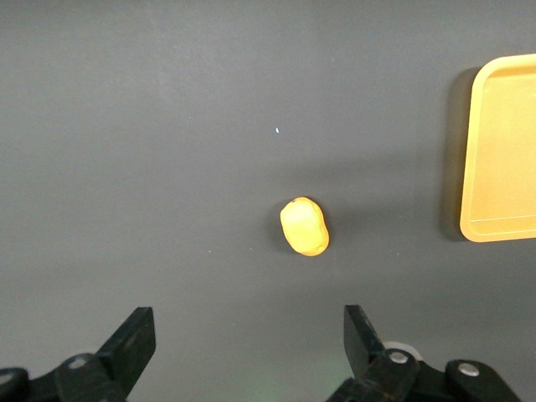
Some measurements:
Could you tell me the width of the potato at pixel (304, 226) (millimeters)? about 65 millimeters
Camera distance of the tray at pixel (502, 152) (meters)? about 0.481 meters
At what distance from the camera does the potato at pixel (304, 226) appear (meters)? about 0.472 meters
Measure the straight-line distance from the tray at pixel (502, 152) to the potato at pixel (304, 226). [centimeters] about 31.7 centimeters
